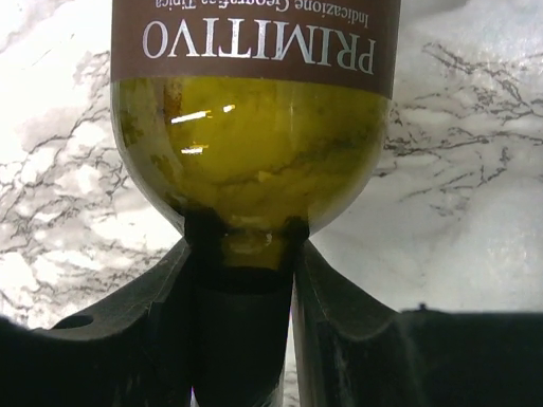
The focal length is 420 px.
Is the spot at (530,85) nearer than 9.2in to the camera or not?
Yes
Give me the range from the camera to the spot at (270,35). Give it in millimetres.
74
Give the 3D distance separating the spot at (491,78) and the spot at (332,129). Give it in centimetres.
11
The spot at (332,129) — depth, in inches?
3
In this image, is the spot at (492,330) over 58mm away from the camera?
No
